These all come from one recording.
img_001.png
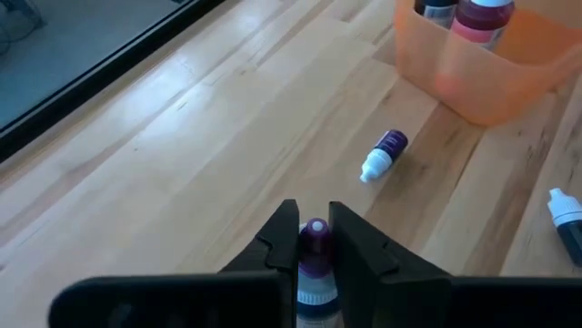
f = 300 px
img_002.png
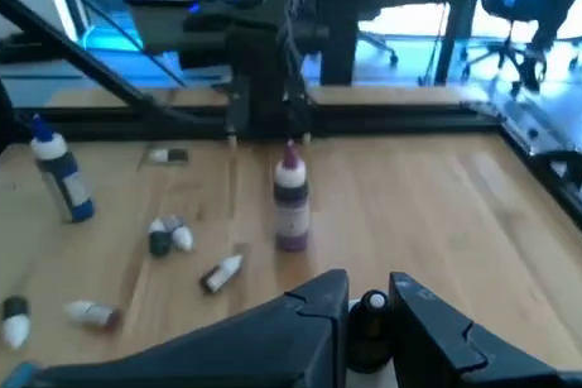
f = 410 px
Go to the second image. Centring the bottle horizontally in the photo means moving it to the right.
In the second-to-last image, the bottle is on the right.
